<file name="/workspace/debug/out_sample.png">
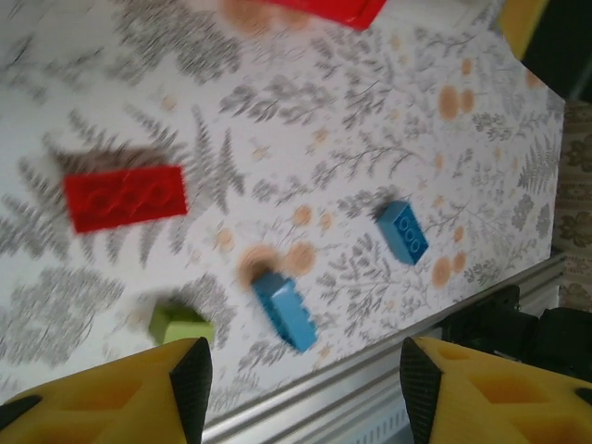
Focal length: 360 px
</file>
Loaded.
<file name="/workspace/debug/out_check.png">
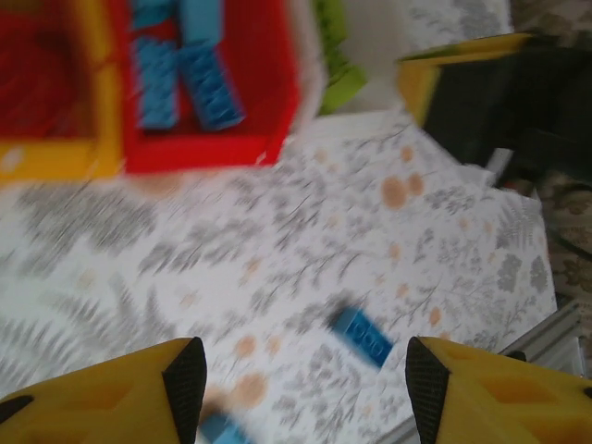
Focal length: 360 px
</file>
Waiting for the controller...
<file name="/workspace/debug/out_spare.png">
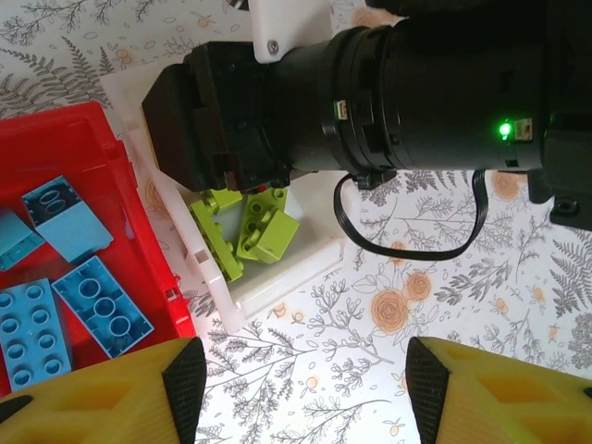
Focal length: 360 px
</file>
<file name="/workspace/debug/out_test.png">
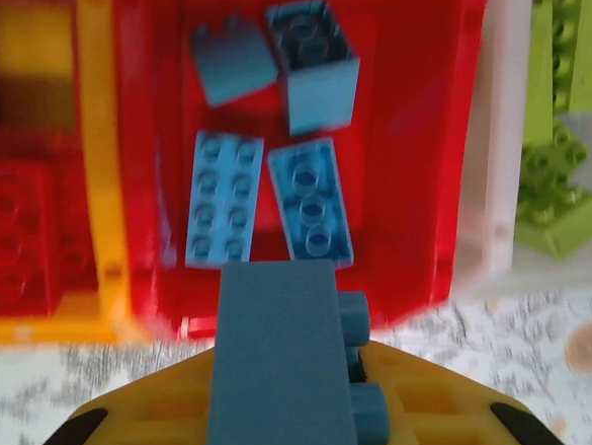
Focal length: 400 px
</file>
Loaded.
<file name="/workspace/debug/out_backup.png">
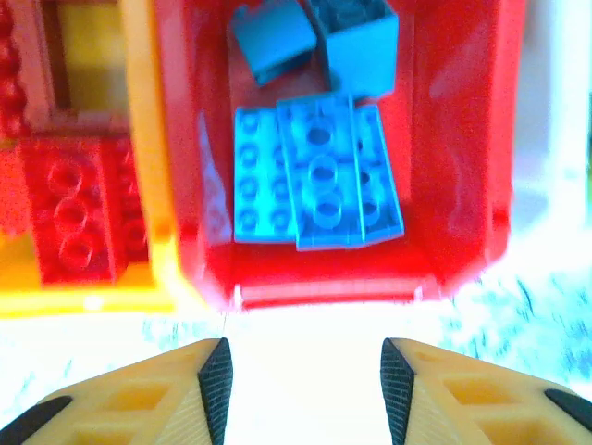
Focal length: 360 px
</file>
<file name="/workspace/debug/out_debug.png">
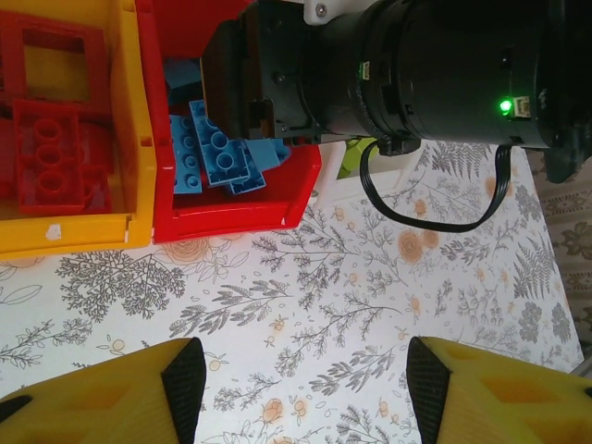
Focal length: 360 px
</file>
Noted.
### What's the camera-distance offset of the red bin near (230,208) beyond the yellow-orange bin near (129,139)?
4.6 centimeters

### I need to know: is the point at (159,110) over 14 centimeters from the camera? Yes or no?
yes

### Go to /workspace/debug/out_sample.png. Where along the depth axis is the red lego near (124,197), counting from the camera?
20.6 centimeters

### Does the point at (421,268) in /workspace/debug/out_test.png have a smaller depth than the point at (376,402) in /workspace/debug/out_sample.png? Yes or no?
yes

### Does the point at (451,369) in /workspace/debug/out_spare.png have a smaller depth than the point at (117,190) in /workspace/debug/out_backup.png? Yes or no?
yes

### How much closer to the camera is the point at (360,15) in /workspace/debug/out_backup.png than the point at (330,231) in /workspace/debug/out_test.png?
4.4 centimeters

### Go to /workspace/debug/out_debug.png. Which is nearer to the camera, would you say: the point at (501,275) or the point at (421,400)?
the point at (421,400)

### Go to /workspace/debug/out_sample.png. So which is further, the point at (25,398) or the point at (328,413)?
the point at (328,413)

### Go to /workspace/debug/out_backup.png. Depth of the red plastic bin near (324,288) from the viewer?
17.1 centimeters

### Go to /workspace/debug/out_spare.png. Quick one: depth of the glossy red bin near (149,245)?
20.4 centimeters

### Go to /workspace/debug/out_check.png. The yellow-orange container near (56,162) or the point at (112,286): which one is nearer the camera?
the yellow-orange container near (56,162)

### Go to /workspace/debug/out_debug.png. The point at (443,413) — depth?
7.1 centimeters

